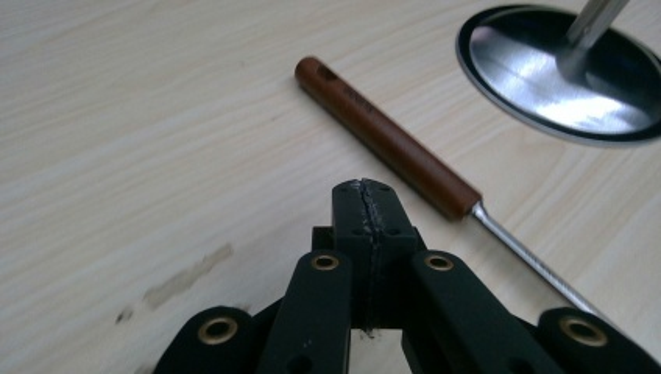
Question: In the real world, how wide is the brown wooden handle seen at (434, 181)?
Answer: 17 mm

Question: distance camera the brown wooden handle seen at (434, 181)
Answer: 159 mm

